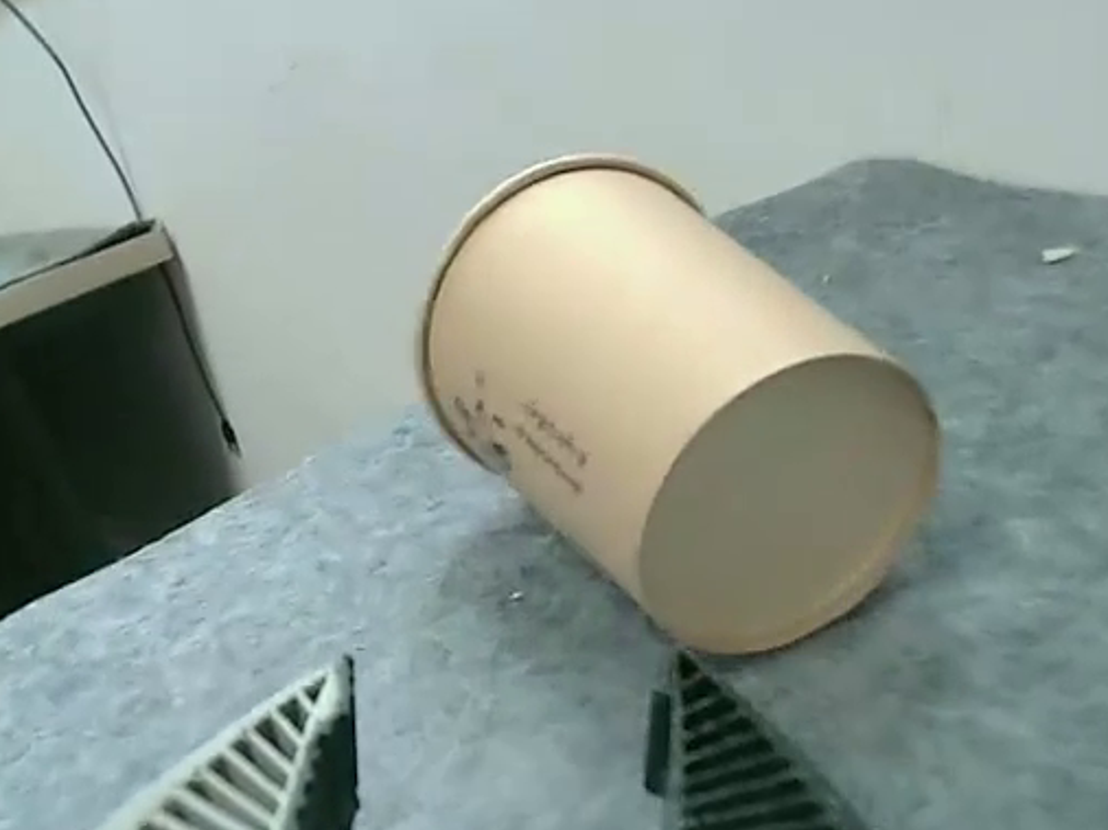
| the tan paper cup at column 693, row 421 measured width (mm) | 52 |
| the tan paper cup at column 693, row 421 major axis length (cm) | 9.3 |
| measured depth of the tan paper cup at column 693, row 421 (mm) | 138 |
